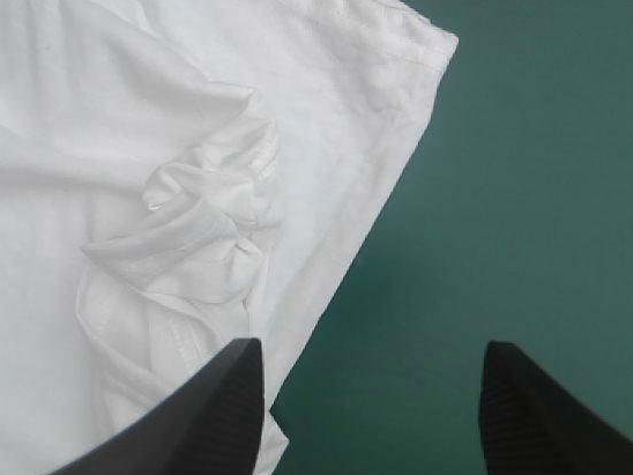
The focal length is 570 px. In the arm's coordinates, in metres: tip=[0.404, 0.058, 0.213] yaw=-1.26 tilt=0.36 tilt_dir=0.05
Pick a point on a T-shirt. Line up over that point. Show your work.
T-shirt: at (172, 153)
Spot straight below the gripper: (340, 299)
Error right in the image ≈ -0.072 m
Error up in the image ≈ 0.061 m
Image right, in the arm's axes = (cos(yaw), sin(yaw)) = (cos(-1.26), sin(-1.26)) = (0.306, -0.952)
Image up, in the arm's axes = (-sin(yaw), cos(yaw)) = (0.952, 0.306)
Move = error right × image right + error up × image up = -0.072 × (0.306, -0.952) + 0.061 × (0.952, 0.306) = (0.036, 0.087) m
New position = tip + move = (0.404, 0.058) + (0.036, 0.087) = (0.440, 0.145) m
Length of the move = √(0.036² + 0.087²) = 0.094 m
Already lined up (within 0.02 m)? 0.094 ≥ 0.02, so no
